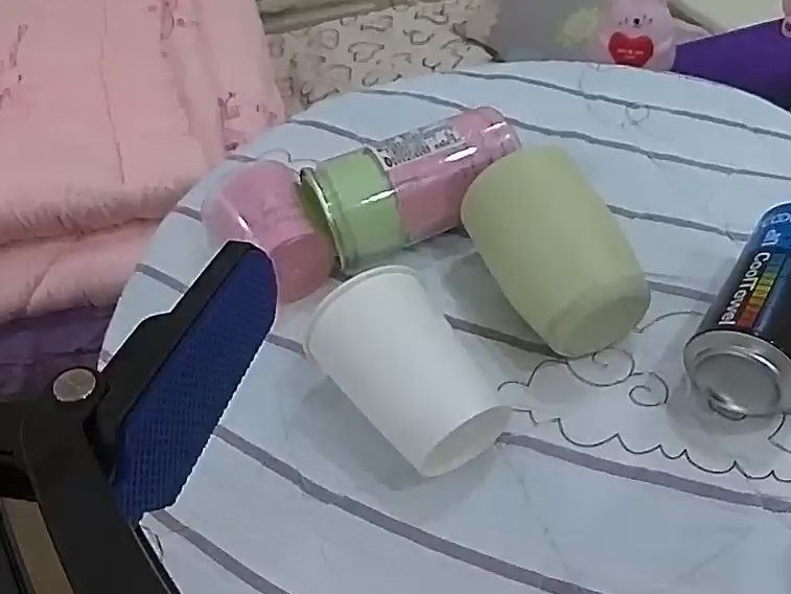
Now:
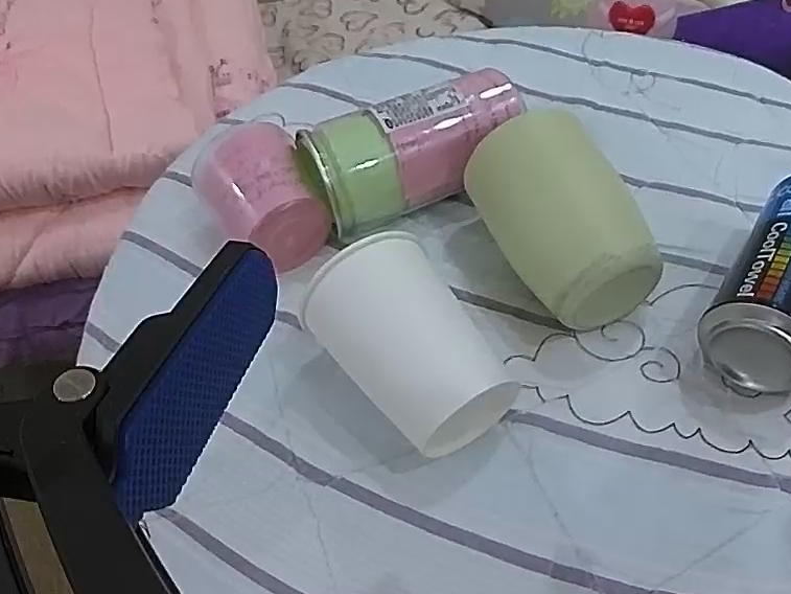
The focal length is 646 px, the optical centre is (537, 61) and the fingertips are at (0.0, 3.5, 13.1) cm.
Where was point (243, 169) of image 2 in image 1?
[250, 205]
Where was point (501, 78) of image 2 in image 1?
[496, 116]
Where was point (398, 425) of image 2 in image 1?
[397, 446]
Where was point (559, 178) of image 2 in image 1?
[550, 214]
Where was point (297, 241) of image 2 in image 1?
[302, 273]
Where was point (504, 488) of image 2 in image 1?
[497, 506]
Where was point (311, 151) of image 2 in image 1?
[315, 188]
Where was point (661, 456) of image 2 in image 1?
[648, 476]
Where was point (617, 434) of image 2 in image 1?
[605, 455]
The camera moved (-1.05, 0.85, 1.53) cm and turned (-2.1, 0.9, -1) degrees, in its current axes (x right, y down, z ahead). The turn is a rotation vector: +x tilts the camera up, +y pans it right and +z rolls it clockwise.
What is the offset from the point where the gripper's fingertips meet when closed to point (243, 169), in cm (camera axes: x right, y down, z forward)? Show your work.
In image 1: (250, 205)
Lens distortion: too large to triangulate
Depth ≈ 32.2 cm
Right of the camera ≈ -16.0 cm
Down from the camera ≈ 5.9 cm
Offset = (right, down, depth) - fingertips = (-16.0, 5.9, 32.2) - (0.0, 3.5, 13.1) = (-16.0, 2.4, 19.1) cm
Between the fingers? no
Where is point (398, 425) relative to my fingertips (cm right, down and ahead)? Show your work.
In image 1: (397, 446)
Lens distortion: too large to triangulate
Depth ≈ 23.2 cm
Right of the camera ≈ -5.8 cm
Down from the camera ≈ 15.0 cm
Offset = (right, down, depth) - fingertips = (-5.8, 15.0, 23.2) - (0.0, 3.5, 13.1) = (-5.8, 11.5, 10.1) cm
Between the fingers? no
